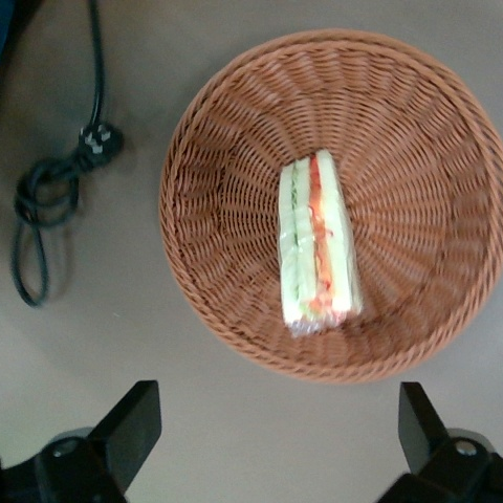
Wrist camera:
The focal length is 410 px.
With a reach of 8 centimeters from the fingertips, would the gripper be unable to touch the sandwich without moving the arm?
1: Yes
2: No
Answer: 1: Yes
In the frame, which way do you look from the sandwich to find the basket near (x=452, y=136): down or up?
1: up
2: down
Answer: 1: up
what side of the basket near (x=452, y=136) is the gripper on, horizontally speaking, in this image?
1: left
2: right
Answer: 1: left
